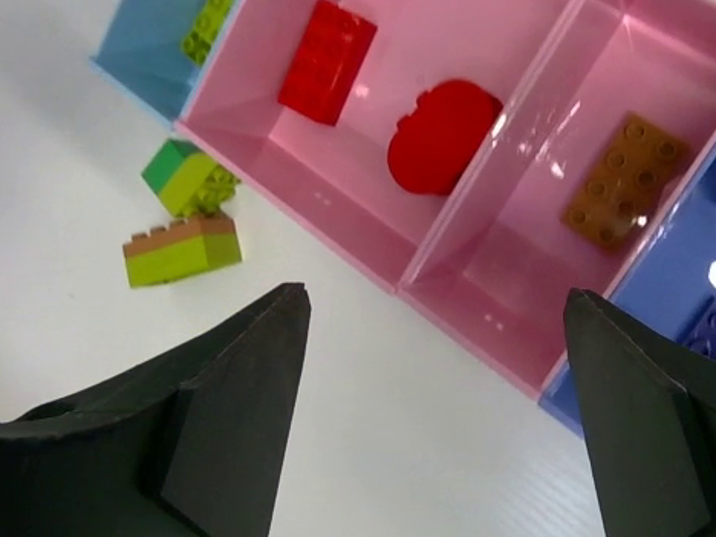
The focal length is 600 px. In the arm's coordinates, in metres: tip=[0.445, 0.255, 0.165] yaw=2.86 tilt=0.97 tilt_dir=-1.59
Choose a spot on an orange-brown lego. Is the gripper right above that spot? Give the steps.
Orange-brown lego: pixel (617, 199)
Going straight down, the gripper lands at: (552, 278)
Offset right in the picture ≈ 0.034 m
Offset up in the picture ≈ 0.038 m
Picture right, in the arm's axes = (cos(yaw), sin(yaw)) = (cos(2.86), sin(2.86)) = (-0.961, 0.278)
Picture up, in the arm's axes = (-sin(yaw), cos(yaw)) = (-0.278, -0.961)
Move = offset right × picture right + offset up × picture up = 0.034 × (-0.961, 0.278) + 0.038 × (-0.278, -0.961) = (-0.043, -0.027) m
Target = tip + move = (0.445, 0.255) + (-0.043, -0.027) = (0.402, 0.228) m
Distance to move = √((-0.043)² + (-0.027)²) = 0.051 m
Lined up (within 0.02 m)? 0.051 ≥ 0.02, so no
